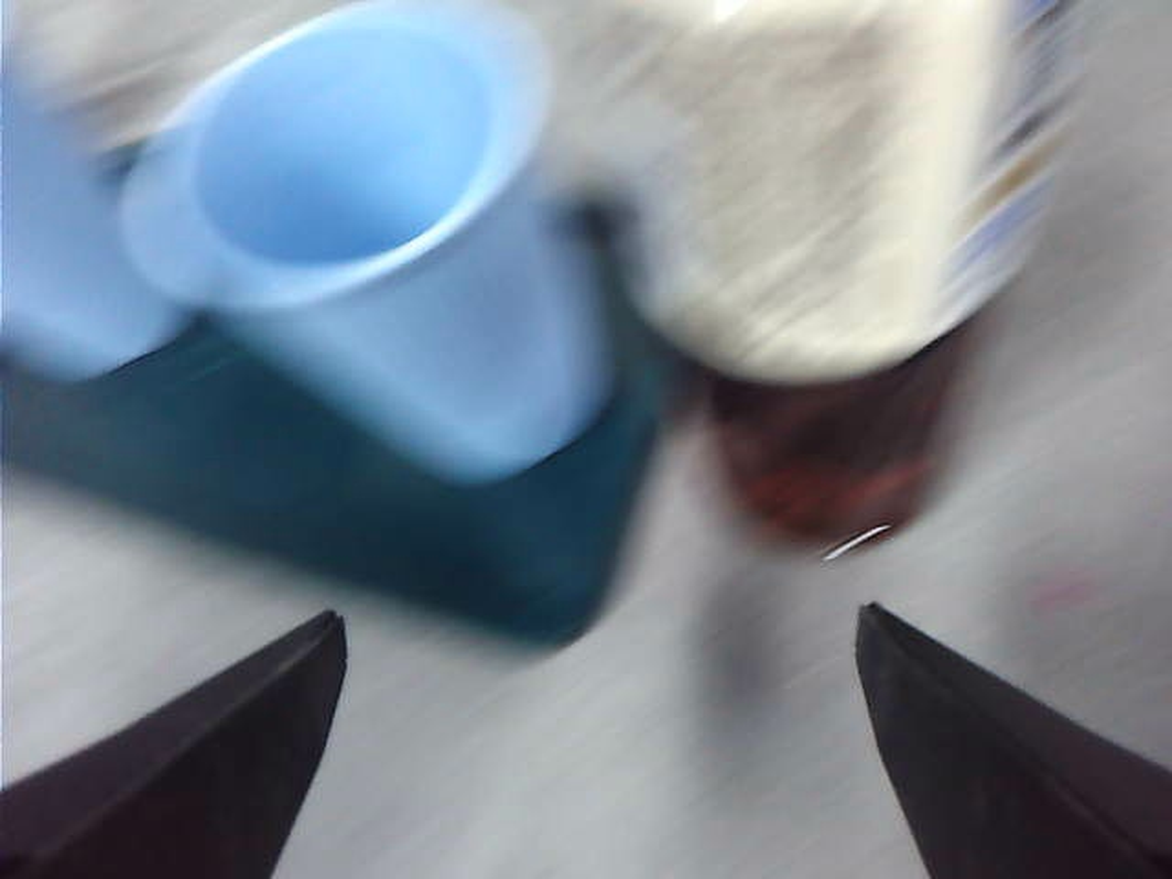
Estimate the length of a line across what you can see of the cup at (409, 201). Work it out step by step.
Actual span ~ 12.7 cm
Endpoints: (222, 71), (604, 337)
Span in pixels = sqrt((604 - 222)**2 + (337 - 71)**2) = 465 px
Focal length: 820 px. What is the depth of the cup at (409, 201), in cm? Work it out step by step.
Distance = focal length * actual span / span in pixels = 820 * 12.7 / 465 = 22.4 cm
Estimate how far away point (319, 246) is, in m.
0.22
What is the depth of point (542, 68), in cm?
33.7
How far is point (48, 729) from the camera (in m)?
0.24
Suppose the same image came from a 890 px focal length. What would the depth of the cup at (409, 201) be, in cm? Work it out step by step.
Distance = focal length * actual span / span in pixels = 890 * 12.7 / 465 = 24.3 cm
